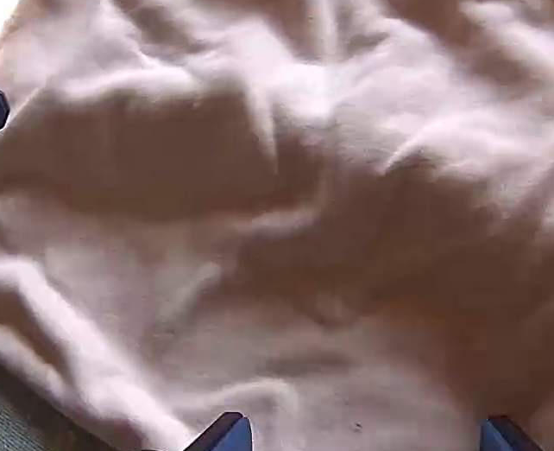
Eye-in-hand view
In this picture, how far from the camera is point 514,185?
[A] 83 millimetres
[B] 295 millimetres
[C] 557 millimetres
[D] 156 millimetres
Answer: D
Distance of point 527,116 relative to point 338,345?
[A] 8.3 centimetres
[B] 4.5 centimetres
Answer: A
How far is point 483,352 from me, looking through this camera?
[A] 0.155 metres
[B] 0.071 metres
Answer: A
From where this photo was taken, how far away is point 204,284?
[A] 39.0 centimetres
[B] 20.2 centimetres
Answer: B
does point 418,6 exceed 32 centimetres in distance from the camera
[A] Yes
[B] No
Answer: B
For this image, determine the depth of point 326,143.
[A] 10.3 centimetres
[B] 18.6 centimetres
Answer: B
